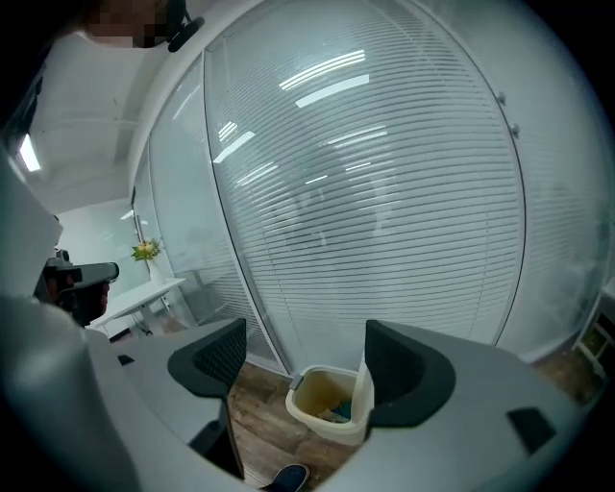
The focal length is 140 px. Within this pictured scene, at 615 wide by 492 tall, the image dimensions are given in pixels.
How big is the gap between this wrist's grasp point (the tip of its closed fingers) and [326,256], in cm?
36.3

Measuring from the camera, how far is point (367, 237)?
1.282ft

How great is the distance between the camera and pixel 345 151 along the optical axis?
34.3 centimetres

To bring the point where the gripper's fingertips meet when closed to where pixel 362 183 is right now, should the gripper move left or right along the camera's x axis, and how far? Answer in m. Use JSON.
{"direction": "right", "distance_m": 0.151}

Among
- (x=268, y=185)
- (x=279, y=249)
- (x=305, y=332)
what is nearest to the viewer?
(x=268, y=185)

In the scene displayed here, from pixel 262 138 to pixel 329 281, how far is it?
53.9 centimetres

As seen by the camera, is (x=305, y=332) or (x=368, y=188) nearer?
(x=368, y=188)

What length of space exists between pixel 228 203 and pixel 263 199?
7.66 inches

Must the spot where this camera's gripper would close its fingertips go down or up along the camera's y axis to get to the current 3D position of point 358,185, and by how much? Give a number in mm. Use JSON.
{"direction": "up", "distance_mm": 210}

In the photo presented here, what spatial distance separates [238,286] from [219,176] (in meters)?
0.541

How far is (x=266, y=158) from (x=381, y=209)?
396 millimetres

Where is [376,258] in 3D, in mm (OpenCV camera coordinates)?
(198, 41, 398)

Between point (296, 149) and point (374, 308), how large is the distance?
0.572 meters

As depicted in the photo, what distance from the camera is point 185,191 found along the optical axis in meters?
0.651

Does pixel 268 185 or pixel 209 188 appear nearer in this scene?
pixel 268 185

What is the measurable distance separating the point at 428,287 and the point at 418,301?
0.181 ft

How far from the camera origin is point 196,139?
514 millimetres

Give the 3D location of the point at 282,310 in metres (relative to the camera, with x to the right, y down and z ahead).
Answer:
(-0.118, 0.312, 0.646)

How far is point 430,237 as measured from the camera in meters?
0.317

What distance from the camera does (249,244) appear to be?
59.1 cm

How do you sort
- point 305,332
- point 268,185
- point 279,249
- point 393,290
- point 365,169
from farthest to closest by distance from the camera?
point 305,332
point 279,249
point 268,185
point 393,290
point 365,169

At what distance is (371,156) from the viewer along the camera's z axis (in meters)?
0.321

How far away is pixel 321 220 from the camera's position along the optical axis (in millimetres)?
433

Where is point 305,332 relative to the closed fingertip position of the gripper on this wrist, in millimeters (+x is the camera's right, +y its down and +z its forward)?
(-7, 371, 529)

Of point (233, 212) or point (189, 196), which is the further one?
point (189, 196)

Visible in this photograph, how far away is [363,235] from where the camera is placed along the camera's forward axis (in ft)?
1.291

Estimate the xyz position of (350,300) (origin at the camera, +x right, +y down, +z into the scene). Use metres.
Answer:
(0.147, 0.193, 0.475)
